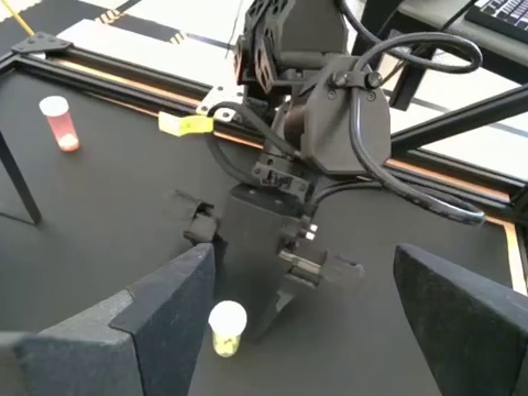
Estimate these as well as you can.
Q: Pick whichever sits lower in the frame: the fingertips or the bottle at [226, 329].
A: The bottle at [226, 329] is lower in the frame.
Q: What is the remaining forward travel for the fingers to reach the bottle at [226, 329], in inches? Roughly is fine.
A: I'd say 5 in.
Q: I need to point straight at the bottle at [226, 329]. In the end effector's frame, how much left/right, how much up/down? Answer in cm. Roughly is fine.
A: You'd move 4 cm left and 12 cm down.
